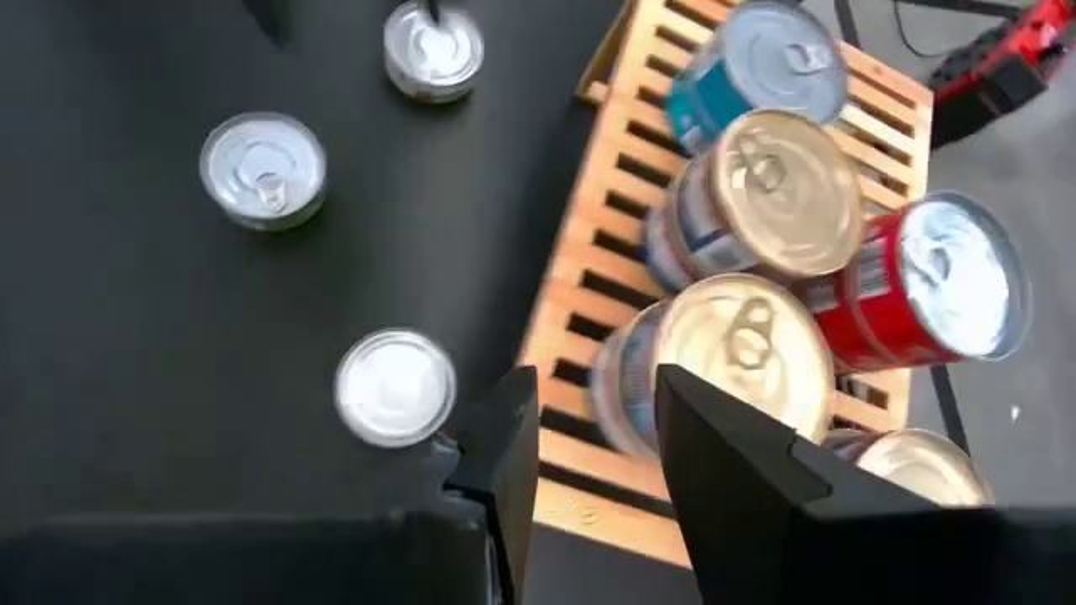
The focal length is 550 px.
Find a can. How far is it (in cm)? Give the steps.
Pixel: (767, 66)
Endpoints: (672, 89), (837, 50)
Size in the image = sqrt((837 - 672)^2 + (89 - 50)^2) = 170 px
Actual size ≈ 9.8 cm
Depth = focal length * actual size / size in the image = 550 * 9.8 / 170 = 31.7 cm
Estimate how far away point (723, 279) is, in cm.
23.7
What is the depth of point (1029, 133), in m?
1.97
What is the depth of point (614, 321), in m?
0.31
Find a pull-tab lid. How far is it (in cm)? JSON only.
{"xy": [737, 330], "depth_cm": 23.1}
